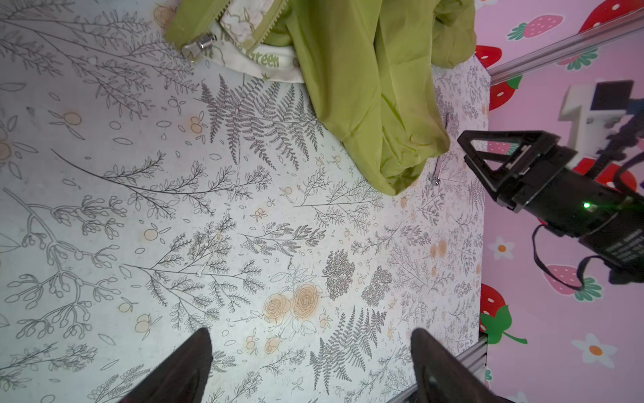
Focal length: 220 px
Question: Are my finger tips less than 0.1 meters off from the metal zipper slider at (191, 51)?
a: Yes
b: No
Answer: b

